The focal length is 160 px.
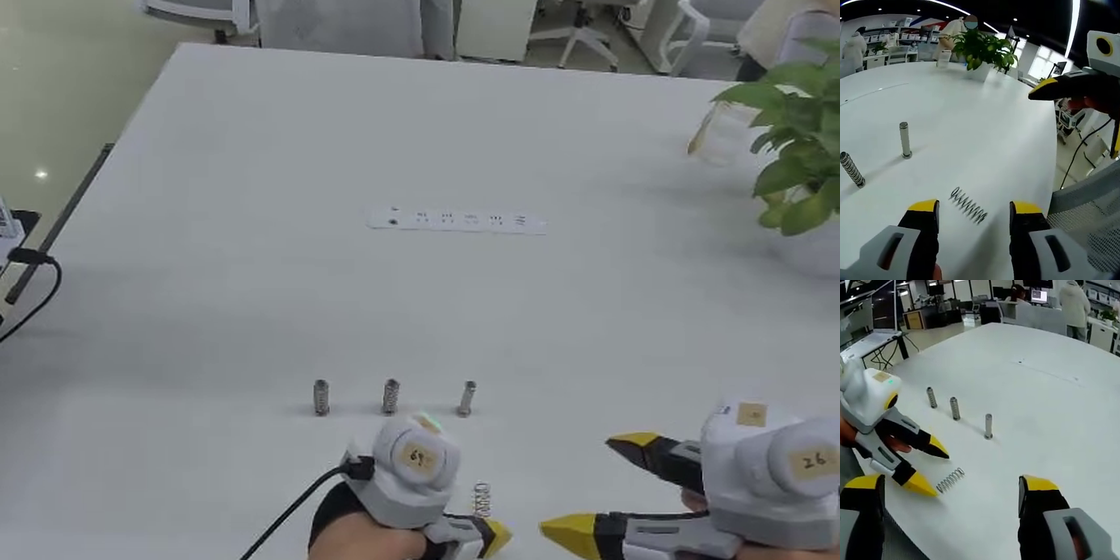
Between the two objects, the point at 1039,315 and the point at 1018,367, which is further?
the point at 1039,315

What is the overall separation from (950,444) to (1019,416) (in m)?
0.167

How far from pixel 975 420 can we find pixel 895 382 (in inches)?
8.50

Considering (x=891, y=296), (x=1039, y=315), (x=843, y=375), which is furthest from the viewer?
(x=1039, y=315)

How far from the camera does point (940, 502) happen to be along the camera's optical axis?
22.8cm

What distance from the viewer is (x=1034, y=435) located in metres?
0.317

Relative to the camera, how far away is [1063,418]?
0.347 m

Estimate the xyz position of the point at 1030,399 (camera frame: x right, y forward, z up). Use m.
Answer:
(0.133, 0.399, 0.052)

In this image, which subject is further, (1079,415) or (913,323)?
(913,323)

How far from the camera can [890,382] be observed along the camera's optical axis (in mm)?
158

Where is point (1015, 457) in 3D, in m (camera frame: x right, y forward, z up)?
(0.068, 0.286, -0.069)

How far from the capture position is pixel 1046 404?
383mm

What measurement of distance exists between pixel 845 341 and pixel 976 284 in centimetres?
536.6

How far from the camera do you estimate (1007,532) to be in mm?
192

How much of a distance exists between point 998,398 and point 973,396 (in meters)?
0.065

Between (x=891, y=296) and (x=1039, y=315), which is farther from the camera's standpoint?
(x=1039, y=315)

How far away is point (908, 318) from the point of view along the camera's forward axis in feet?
13.401

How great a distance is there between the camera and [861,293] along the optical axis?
3.053m

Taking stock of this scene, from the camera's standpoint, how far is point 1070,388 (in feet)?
1.403

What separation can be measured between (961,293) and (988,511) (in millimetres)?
6582

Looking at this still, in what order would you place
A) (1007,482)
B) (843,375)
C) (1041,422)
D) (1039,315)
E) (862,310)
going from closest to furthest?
(843,375) → (1007,482) → (1041,422) → (1039,315) → (862,310)

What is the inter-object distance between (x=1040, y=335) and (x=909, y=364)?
762 millimetres

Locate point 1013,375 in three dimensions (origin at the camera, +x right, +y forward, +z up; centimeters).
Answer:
(11.1, 48.5, 14.0)
